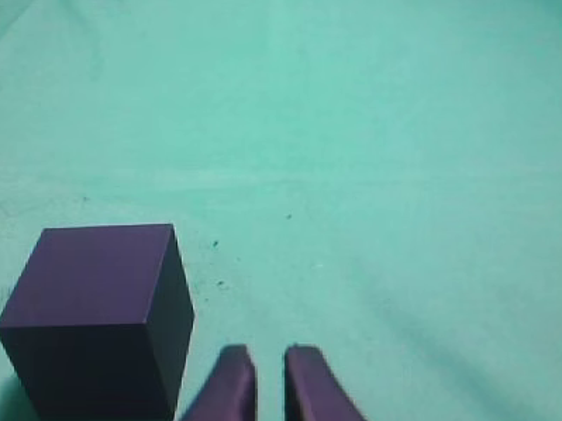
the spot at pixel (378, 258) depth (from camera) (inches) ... 13
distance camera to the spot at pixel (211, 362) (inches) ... 11
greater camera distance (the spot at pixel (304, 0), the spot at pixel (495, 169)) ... spot at pixel (304, 0)
